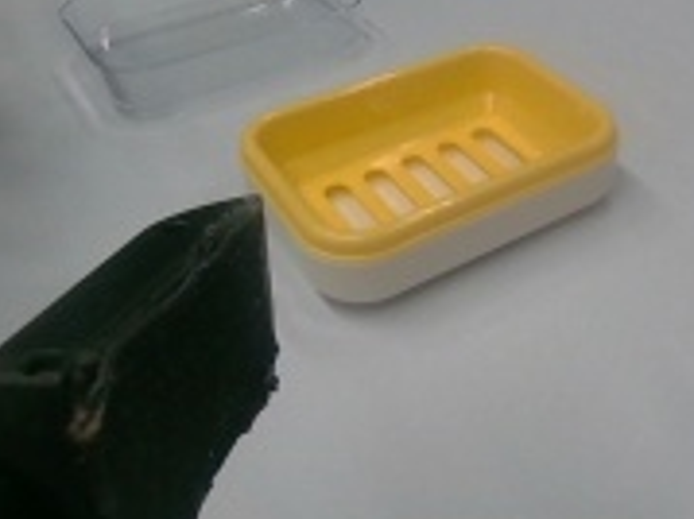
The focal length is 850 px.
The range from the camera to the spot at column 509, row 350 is 11in.
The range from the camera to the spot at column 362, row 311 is 12in.
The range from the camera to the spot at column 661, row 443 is 10in.
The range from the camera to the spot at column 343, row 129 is 14in.
